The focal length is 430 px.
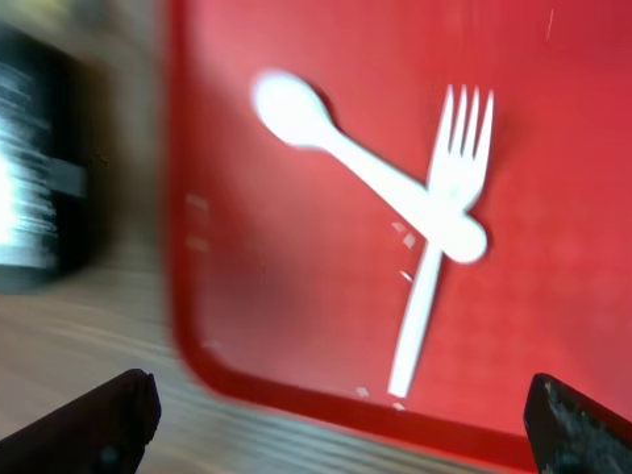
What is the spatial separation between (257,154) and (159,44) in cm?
9.8

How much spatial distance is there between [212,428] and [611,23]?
322mm

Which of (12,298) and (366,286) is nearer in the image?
(366,286)

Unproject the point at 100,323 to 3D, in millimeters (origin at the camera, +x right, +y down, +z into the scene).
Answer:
(-159, 64, 324)

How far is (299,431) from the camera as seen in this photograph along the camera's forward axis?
26.9cm

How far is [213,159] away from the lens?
266 millimetres

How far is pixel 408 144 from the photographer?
0.218 m

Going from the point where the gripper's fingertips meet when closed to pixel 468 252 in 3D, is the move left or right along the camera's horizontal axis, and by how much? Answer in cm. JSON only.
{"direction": "right", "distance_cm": 7.2}

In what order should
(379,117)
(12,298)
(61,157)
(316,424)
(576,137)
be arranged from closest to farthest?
(576,137), (379,117), (316,424), (61,157), (12,298)

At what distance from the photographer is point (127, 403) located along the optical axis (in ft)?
0.278

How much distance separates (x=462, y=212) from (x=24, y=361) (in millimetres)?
371

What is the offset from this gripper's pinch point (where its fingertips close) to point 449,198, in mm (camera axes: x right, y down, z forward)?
(63, -54, 117)

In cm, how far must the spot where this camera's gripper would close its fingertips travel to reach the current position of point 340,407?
16.9

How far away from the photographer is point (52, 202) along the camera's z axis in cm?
31.4

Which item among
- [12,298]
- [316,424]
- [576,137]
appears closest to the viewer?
[576,137]

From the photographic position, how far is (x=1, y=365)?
0.378 m

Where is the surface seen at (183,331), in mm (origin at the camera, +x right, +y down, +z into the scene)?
(-87, 62, 288)

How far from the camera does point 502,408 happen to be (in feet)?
0.712

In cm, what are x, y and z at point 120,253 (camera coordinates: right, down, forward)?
(-13.7, 1.2, 30.7)

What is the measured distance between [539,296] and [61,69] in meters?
0.338

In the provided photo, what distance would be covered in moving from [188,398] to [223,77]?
0.214m

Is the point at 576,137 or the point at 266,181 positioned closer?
the point at 576,137

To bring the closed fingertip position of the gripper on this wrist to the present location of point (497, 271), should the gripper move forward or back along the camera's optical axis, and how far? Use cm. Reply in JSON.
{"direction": "forward", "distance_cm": 11.4}

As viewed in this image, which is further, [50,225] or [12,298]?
[12,298]

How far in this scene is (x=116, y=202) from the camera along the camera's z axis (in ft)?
0.991

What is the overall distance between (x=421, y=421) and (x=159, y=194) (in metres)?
0.214

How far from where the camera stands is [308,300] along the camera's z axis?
0.252 m
